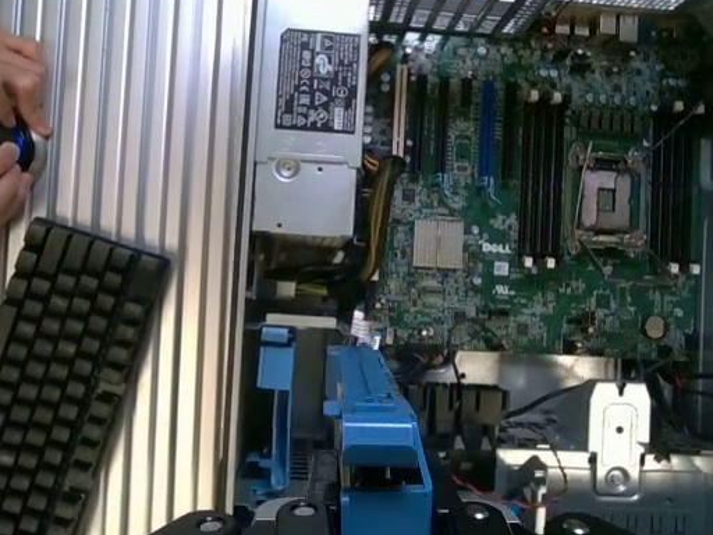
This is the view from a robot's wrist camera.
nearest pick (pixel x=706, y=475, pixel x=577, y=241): Pixel x=706, y=475
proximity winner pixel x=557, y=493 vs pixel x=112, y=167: Pixel x=557, y=493
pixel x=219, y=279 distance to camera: 0.494 m
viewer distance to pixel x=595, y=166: 0.508 m
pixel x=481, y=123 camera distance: 0.498 m
